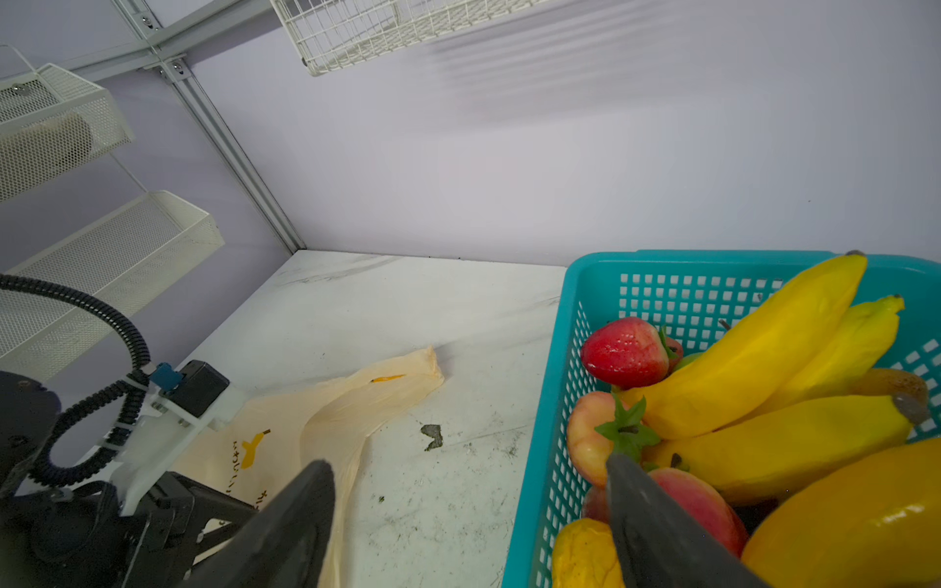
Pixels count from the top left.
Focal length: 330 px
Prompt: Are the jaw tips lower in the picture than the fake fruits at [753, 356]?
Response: yes

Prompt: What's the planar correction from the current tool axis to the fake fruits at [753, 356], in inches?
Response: 6.7 inches right, 1.3 inches down

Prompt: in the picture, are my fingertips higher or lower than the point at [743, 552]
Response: higher

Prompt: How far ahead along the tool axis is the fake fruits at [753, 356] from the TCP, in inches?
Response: 3.5 inches

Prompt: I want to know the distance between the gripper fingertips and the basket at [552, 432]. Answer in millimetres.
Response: 149 millimetres

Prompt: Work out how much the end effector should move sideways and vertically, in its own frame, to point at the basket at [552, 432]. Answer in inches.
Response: 2.4 inches right, 3.8 inches down

